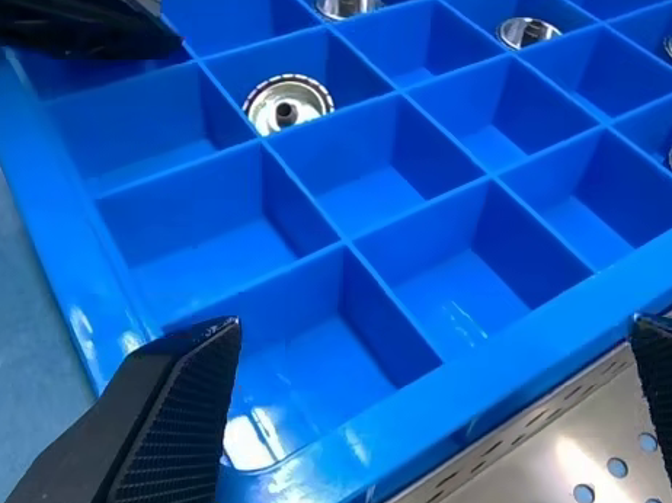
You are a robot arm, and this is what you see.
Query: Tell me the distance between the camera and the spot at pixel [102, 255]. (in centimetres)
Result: 13.3 cm
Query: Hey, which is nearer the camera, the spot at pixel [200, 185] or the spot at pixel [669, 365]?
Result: the spot at pixel [669, 365]
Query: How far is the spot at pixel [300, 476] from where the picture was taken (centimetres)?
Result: 10.0 cm
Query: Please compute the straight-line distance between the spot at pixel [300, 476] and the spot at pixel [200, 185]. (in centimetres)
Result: 11.2 cm
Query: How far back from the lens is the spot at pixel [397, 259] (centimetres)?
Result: 18.4 cm
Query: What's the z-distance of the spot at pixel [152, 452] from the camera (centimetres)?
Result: 6.7 cm
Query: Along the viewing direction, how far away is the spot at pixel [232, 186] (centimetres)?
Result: 19.3 cm
